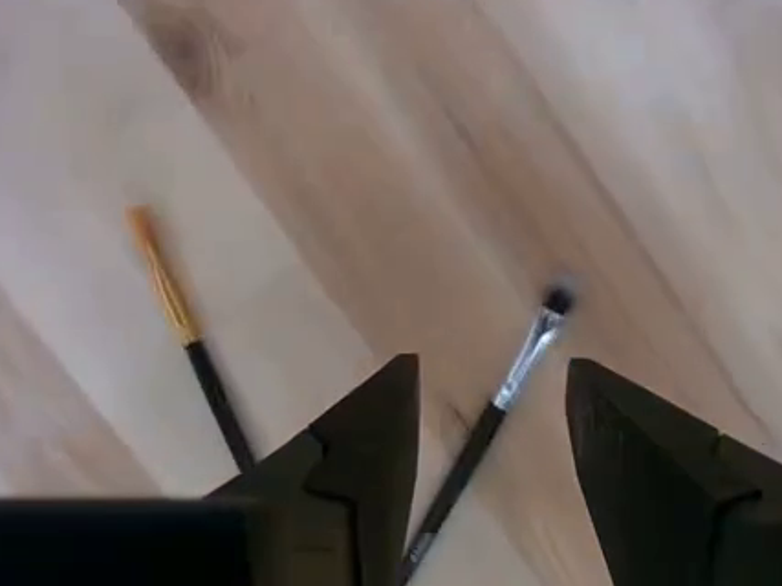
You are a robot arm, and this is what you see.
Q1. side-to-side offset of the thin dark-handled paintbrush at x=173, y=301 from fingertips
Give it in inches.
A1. left 3.5

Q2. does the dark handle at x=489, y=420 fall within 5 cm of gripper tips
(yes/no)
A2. no

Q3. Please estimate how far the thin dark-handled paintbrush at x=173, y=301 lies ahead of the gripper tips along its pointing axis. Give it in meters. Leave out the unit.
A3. 0.066

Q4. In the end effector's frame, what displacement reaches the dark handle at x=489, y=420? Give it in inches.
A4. right 0.1, down 1.6, forward 1.9

